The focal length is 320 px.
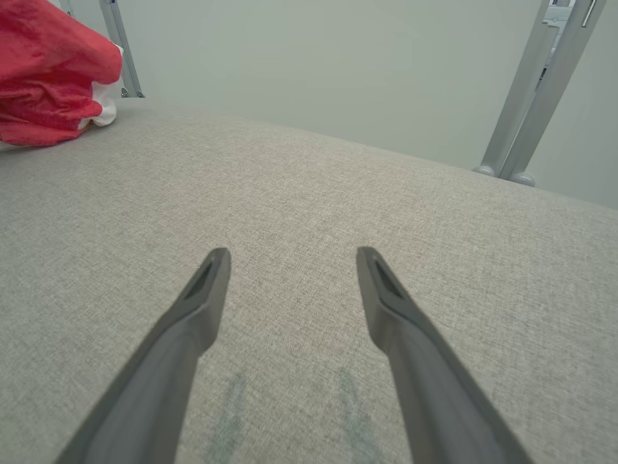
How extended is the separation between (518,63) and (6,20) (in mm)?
670

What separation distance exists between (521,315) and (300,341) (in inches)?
4.67

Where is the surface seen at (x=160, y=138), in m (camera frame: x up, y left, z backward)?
(0.107, 0.169, -0.349)

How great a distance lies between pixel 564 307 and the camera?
18.3cm

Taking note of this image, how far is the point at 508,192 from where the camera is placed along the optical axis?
29.7 centimetres

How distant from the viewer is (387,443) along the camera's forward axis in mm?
127

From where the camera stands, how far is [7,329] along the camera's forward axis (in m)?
0.160

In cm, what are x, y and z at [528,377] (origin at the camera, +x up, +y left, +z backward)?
(-6.6, -10.0, -15.1)

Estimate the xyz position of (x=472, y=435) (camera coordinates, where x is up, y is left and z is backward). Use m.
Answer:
(-0.036, -0.029, -0.058)

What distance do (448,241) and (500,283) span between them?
40mm

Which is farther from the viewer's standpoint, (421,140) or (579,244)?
(421,140)

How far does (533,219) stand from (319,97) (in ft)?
1.789

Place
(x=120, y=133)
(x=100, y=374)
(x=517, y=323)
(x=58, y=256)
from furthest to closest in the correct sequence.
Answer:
(x=120, y=133)
(x=58, y=256)
(x=517, y=323)
(x=100, y=374)

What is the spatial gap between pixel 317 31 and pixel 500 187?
1.639 feet

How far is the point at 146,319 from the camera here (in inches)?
6.50

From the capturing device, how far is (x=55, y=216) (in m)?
0.232

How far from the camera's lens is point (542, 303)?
185 millimetres

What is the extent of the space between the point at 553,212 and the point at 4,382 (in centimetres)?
38.4

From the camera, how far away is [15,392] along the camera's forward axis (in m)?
0.136

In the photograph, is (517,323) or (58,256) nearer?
(517,323)

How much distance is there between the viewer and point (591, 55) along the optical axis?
1.527 feet

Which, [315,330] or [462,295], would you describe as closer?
[315,330]

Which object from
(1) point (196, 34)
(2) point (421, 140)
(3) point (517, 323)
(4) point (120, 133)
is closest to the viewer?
(3) point (517, 323)
